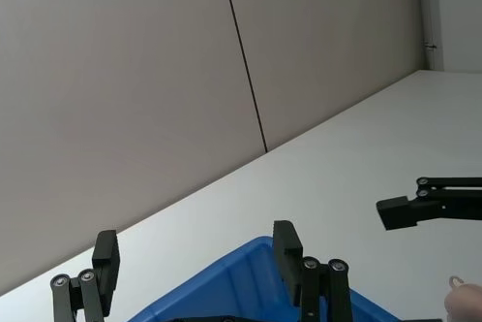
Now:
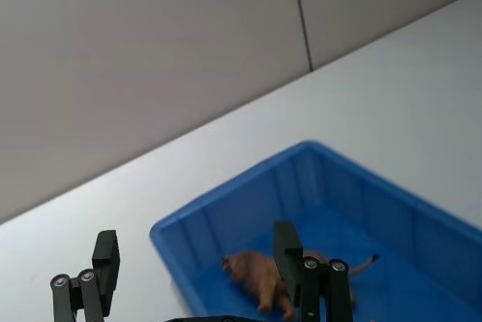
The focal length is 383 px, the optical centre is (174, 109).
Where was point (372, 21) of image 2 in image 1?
[318, 104]
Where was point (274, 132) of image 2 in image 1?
[231, 219]
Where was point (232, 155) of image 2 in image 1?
[189, 246]
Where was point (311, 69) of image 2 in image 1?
[266, 150]
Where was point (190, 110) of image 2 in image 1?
[146, 195]
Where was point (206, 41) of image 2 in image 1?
[162, 126]
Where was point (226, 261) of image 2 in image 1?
out of view
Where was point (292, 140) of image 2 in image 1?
[249, 228]
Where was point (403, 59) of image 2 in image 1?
[349, 141]
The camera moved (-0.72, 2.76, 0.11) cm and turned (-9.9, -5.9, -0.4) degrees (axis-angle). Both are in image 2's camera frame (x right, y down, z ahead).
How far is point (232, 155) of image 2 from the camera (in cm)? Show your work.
Same point in image 1: (189, 246)
Lens distortion: small
With the camera's turn undone = (189, 246) rotated by (9.9, 5.9, 0.4) degrees = (227, 176)
Parallax in y = 176 - 155 = 21 px
Pixels from centre = 176 - 109 = 67 px
Depth = (focal length * move down - pixels from centre * move ahead) / parallax = (383 * 2.76 - 67 * 0.11) / 21 = (1057.08 - 7.37) / 21 = 1049.71 / 21 = 50.0 cm
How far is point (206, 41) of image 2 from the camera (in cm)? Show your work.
Same point in image 1: (162, 126)
Lens distortion: small
With the camera's turn undone = (162, 126) rotated by (9.9, 5.9, 0.4) degrees = (202, 60)
Parallax in y = 60 - 41 = 19 px
Pixels from centre = 60 - 109 = -49 px
Depth = (focal length * move down - pixels from centre * move ahead) / parallax = (383 * 2.76 - (-49) * 0.11) / 19 = (1057.08 - (-5.39)) / 19 = 1062.47 / 19 = 55.9 cm
